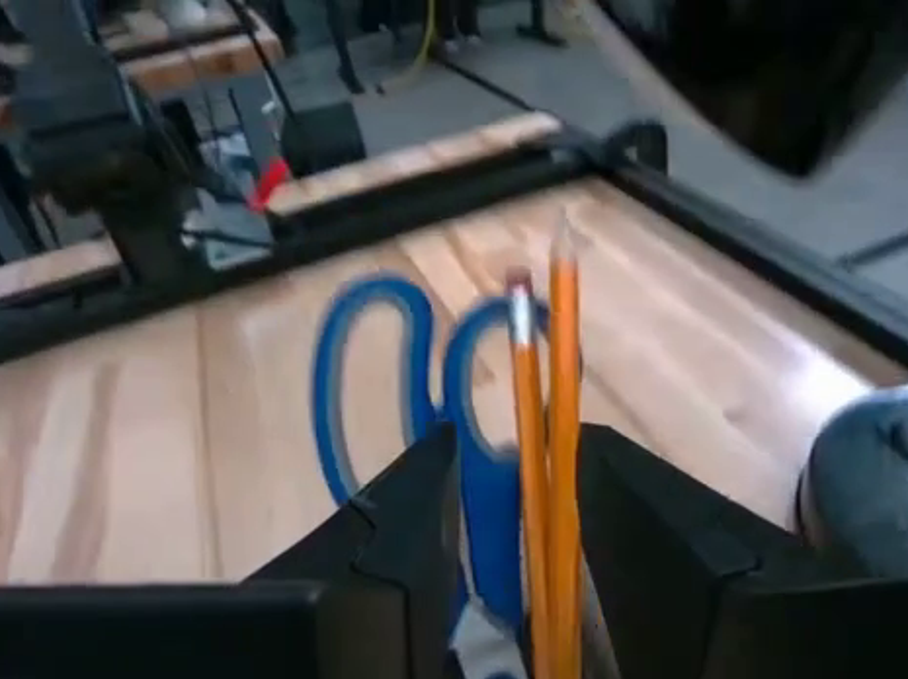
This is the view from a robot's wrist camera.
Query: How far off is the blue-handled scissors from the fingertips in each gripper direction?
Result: 0.2in left, 1.2in down, 1.9in forward
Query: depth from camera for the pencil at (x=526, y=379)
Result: 6.3in
